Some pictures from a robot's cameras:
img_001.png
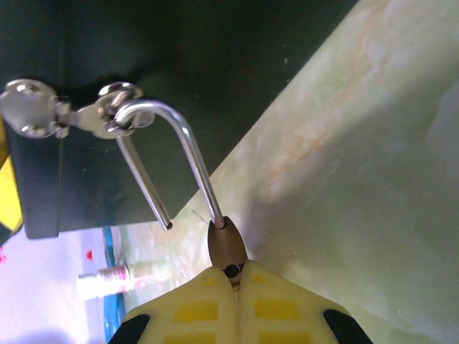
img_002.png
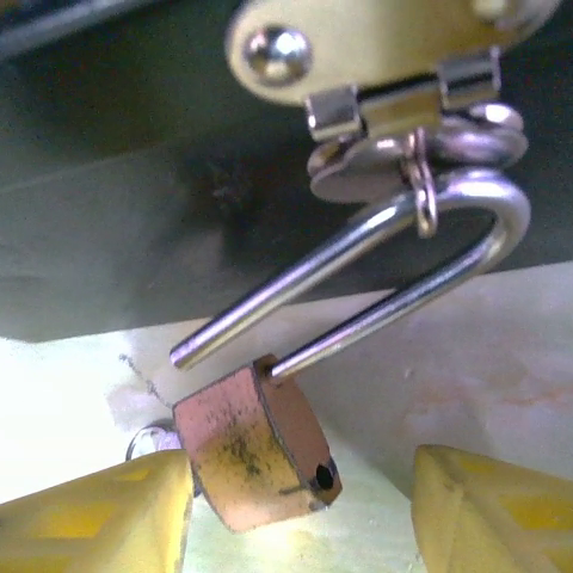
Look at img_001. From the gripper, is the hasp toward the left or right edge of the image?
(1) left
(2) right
(1) left
